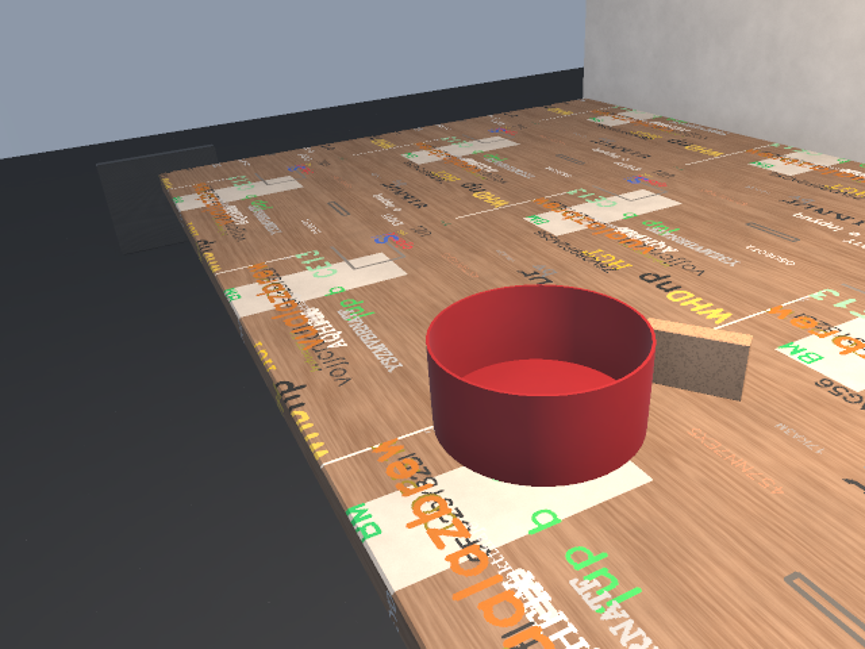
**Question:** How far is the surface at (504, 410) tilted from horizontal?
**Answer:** About 90 deg

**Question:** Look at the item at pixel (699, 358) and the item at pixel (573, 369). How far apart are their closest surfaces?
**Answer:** About 15 mm

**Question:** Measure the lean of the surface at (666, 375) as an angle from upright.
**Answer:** About 0 deg

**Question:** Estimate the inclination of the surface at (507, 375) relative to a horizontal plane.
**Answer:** About 0 deg

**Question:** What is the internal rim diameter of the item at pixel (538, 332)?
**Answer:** About 151 mm

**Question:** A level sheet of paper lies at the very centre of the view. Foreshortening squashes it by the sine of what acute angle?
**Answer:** About 28 deg

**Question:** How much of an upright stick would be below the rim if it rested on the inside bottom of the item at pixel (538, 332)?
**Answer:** About 67 mm

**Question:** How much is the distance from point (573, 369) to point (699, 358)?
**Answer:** About 96 mm

